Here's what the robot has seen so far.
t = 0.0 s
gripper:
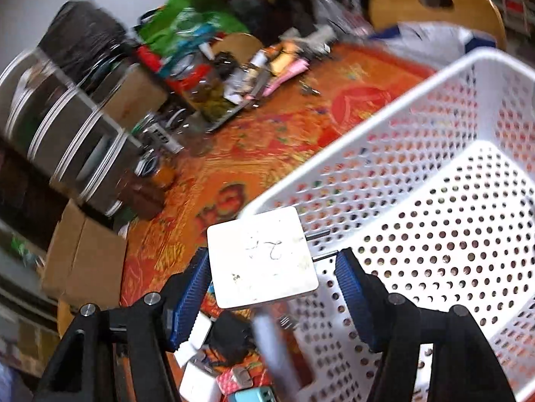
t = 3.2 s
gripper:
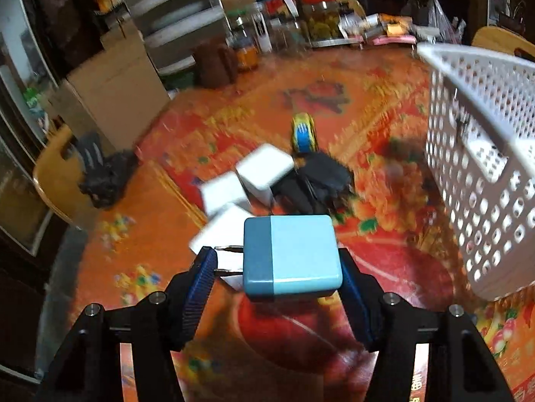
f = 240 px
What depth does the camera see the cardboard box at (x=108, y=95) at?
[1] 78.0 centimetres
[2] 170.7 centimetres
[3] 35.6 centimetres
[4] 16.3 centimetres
3
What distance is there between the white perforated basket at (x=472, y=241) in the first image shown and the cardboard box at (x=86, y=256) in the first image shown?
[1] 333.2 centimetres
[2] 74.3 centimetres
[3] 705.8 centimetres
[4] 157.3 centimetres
2
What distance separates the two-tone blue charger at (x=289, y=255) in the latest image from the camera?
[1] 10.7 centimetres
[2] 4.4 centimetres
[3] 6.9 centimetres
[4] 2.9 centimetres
1
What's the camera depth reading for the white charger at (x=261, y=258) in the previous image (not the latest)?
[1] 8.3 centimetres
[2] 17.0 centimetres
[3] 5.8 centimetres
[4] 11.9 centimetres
4
